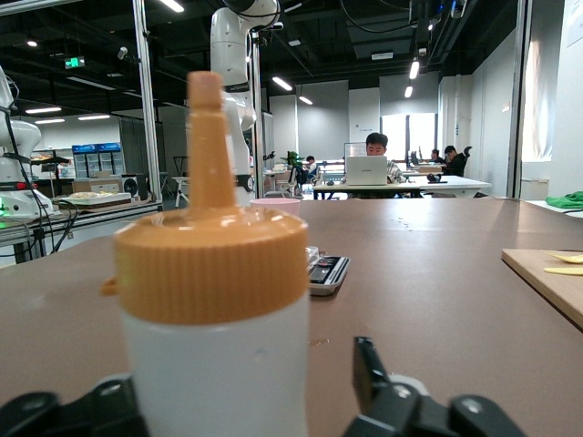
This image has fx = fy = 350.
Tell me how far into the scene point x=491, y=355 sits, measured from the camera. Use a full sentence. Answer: Relative to the camera, point x=491, y=355 sits at a depth of 32 cm.
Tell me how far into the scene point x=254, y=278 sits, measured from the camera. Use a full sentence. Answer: Relative to the camera, point x=254, y=278 sits at a depth of 8 cm.
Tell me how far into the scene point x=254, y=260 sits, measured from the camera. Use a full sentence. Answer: Relative to the camera, point x=254, y=260 sits at a depth of 8 cm.
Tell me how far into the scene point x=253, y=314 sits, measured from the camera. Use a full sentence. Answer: Relative to the camera, point x=253, y=314 sits at a depth of 8 cm.
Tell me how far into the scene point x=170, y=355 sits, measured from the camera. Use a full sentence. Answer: Relative to the camera, point x=170, y=355 sits at a depth of 7 cm.
